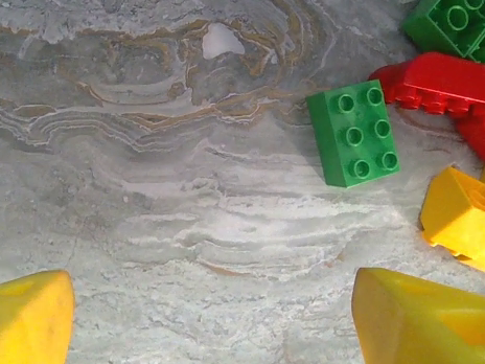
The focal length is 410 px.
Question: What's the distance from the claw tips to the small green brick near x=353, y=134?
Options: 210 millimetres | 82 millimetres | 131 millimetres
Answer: 131 millimetres

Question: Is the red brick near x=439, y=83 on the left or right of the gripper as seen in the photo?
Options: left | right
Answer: right

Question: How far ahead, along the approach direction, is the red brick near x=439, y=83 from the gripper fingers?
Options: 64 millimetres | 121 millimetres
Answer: 121 millimetres

